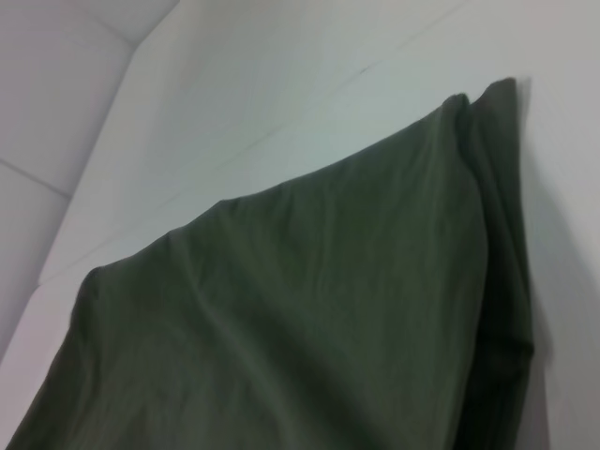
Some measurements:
how far away is the shirt near (x=309, y=329) from the camera in this shot
Answer:
Roughly 34.0 centimeters.
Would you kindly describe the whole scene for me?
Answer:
A dark green piece of fabric, with soft folds and creases, fills the lower part of the view. Around it are plain, pale surfaces, with a few straight seams or lines visible in the upper left. The image is slightly blurry and dimly lit.
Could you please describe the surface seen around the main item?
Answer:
It is a plain, smooth-looking, whitish surface.
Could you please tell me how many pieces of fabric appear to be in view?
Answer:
Just one.
